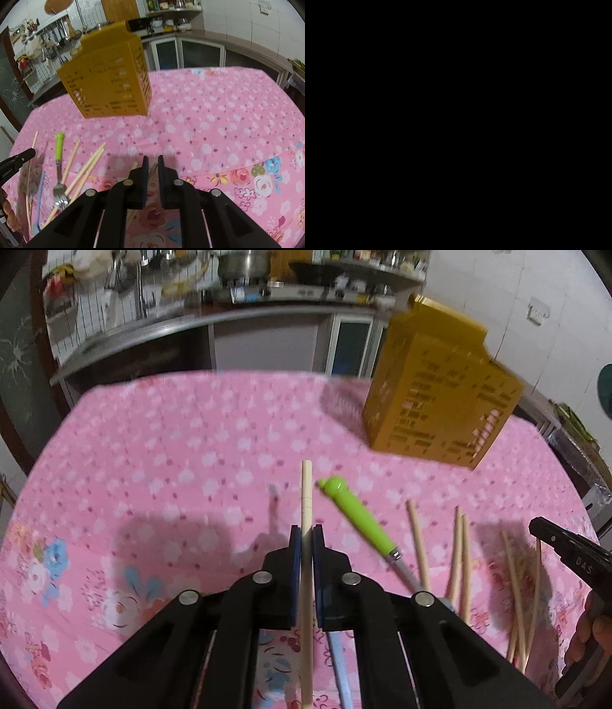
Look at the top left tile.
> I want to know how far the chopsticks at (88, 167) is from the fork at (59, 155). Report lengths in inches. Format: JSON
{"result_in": 3.1}
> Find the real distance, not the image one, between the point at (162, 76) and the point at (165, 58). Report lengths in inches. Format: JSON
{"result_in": 39.2}
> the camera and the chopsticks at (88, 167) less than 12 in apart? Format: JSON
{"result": true}
